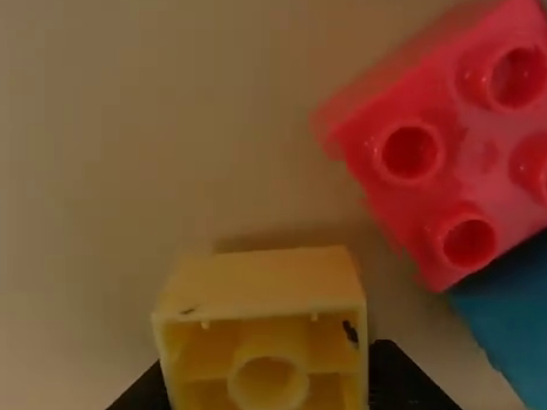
the yellow block at (272, 369)–the red block at (481, 134) distance = 4.8 cm
d(the surface at (277, 174), the surface at (198, 327)) = 3.1 cm
the yellow block at (272, 369) depth estimate = 7.5 cm
